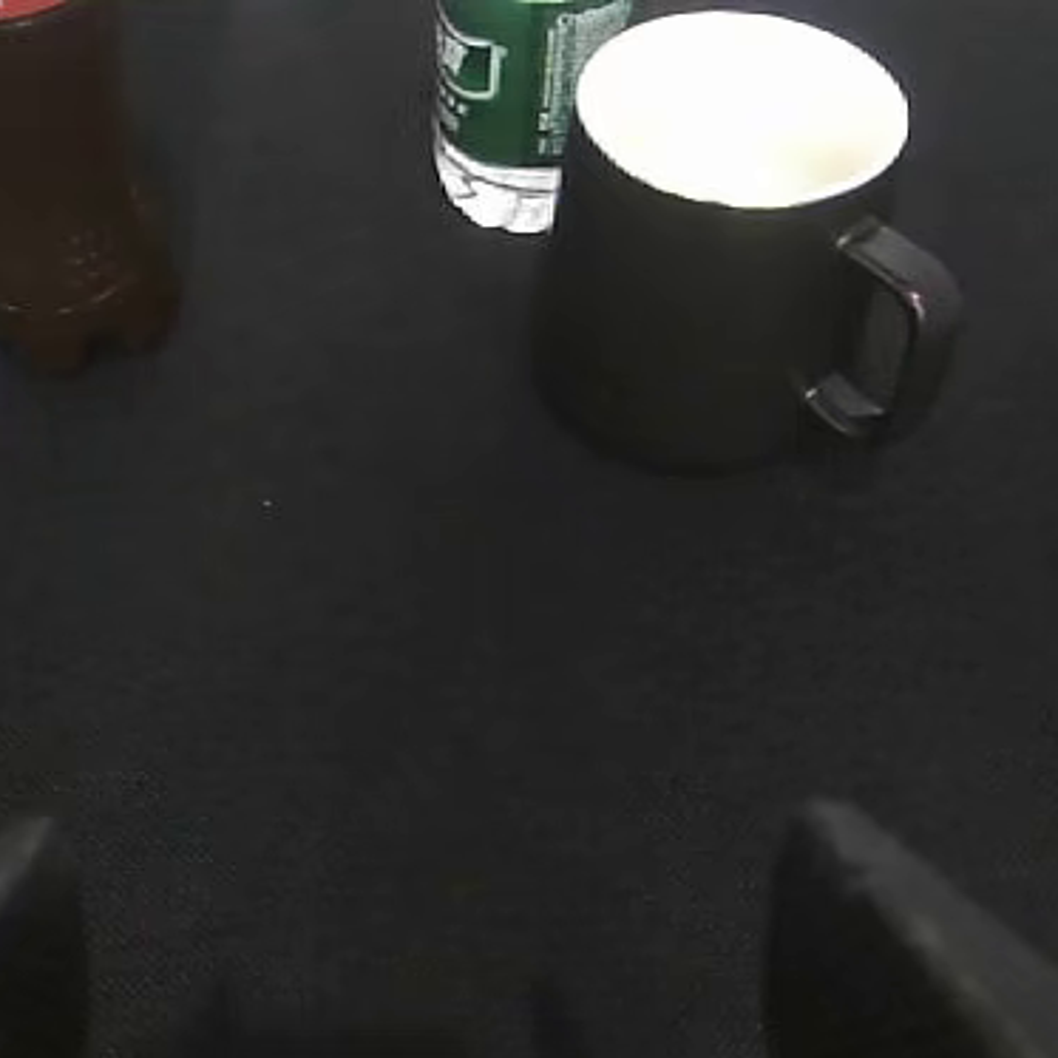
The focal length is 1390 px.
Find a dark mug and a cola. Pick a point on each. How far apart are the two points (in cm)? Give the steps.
Dark mug: pixel (710, 239), depth ≈ 33.6 cm
Cola: pixel (46, 171), depth ≈ 35.0 cm
Gap across the image ≈ 16.5 cm
Depth gap = 35.0 − 33.6 = 1.4 cm
Distance = √(gap across the image² + depth gap²) = √(16.5² + 1.4²) = 16.6 cm
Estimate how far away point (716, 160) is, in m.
0.340
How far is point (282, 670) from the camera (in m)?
0.346
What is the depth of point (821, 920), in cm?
10.6
